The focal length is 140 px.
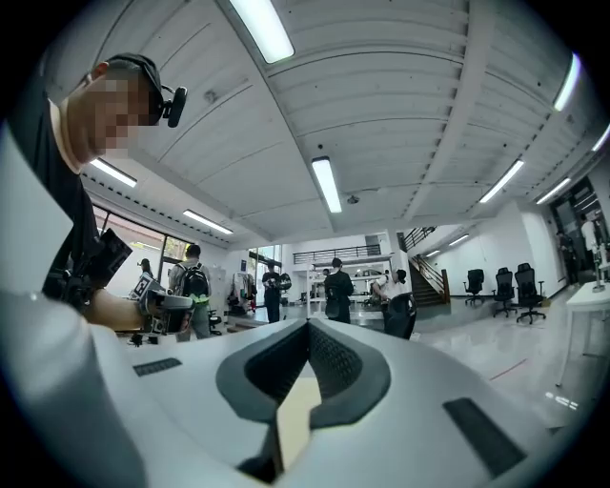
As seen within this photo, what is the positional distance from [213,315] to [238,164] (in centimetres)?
376.6

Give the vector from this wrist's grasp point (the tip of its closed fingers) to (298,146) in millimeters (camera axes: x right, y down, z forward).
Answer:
(-88, -1166, 1310)

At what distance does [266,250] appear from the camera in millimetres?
5458

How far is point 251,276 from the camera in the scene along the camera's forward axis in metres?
5.262

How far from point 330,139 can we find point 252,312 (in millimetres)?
5802

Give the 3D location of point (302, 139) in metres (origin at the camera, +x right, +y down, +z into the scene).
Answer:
(-0.056, -1.254, 1.469)

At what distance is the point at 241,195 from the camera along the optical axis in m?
2.432

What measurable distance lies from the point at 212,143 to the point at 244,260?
172.60 inches

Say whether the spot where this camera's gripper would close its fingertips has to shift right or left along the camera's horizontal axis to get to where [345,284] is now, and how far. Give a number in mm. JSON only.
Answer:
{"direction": "right", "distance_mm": 614}

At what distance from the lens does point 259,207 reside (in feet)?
9.294

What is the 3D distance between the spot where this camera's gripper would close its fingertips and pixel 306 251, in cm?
575.0

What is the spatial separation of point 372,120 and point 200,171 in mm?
2390

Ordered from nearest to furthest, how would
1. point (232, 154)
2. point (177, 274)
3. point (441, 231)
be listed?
point (177, 274) → point (232, 154) → point (441, 231)

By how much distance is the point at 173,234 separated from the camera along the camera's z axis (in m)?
3.151

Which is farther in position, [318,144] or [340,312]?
[340,312]

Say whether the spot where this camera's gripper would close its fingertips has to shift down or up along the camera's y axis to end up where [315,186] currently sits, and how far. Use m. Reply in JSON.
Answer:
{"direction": "up", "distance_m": 0.938}

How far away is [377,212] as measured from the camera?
3.080m

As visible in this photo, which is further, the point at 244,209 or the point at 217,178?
the point at 244,209

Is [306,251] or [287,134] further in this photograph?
[306,251]

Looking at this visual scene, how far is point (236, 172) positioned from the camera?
188.2 centimetres

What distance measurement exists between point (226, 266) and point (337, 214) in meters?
4.096

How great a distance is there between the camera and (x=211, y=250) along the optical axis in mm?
4172

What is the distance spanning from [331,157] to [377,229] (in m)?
2.398

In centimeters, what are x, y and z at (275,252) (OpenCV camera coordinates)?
(-122.5, 23.4, 553.2)

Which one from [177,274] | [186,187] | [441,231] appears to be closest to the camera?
[177,274]

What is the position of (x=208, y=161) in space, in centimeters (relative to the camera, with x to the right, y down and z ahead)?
(-138.4, -118.4, 161.1)

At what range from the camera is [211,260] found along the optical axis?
4131 mm
